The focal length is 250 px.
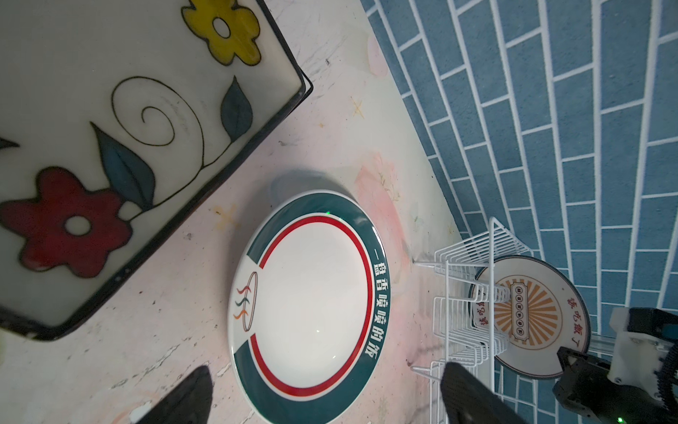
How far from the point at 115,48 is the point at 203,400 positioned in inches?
6.23

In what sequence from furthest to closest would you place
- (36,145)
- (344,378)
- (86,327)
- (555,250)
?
(555,250) > (344,378) > (86,327) > (36,145)

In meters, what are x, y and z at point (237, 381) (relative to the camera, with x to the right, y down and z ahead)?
(-0.068, 0.107, 0.154)

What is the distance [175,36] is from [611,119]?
1.626 feet

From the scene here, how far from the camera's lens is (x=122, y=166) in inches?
4.64

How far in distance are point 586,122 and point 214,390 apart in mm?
527

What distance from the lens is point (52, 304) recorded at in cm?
9.0

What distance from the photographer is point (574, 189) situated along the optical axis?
431 millimetres

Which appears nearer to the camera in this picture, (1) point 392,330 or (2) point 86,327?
(2) point 86,327

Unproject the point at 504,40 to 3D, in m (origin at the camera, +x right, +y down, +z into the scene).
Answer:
(0.209, -0.202, 0.345)

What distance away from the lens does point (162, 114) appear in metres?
0.135

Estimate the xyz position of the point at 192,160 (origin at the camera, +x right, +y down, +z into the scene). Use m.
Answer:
(-0.085, -0.027, 0.139)

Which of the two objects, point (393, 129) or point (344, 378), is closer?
point (344, 378)

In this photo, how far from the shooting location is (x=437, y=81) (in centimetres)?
40.8

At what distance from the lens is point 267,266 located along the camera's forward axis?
19.6cm

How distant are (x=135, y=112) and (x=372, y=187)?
256 millimetres

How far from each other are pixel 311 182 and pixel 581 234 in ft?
1.752

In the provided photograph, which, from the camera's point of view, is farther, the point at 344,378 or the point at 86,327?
the point at 344,378

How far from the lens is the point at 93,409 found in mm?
120

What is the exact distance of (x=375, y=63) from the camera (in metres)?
0.366

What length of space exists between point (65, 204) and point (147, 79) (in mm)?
72

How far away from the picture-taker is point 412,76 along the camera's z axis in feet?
1.371

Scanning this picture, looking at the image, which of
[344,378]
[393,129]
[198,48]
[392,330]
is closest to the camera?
[198,48]
